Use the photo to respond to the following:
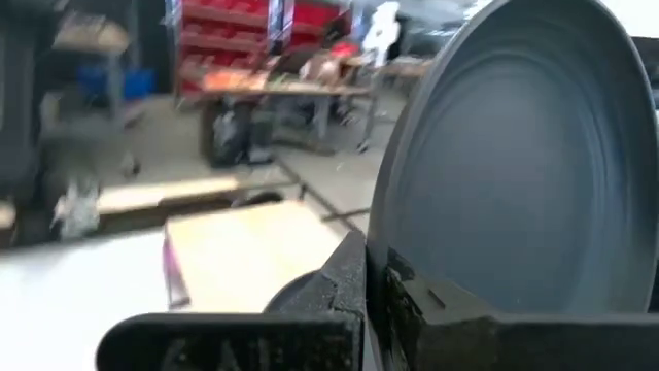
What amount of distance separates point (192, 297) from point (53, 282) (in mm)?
318

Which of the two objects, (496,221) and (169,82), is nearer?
(496,221)

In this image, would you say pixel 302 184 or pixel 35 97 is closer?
pixel 35 97

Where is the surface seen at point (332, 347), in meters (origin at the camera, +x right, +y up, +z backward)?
(0.000, -0.017, -0.036)

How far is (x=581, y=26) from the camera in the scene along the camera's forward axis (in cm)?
14.8

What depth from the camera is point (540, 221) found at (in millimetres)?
161

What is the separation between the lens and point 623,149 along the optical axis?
0.582 ft

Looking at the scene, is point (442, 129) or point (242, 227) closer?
point (442, 129)

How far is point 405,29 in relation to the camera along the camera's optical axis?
3.751 metres

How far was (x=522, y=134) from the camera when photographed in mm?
151

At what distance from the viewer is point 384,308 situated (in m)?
0.084

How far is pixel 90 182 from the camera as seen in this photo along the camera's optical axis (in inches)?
26.78

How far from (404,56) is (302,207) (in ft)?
12.210

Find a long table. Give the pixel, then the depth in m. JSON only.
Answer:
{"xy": [278, 93], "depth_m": 2.905}

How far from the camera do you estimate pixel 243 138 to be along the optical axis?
292.2 centimetres

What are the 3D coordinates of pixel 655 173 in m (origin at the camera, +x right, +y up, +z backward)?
(0.173, 0.007, -0.176)

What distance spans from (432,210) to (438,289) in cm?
6.9

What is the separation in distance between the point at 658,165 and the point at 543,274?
8.7cm
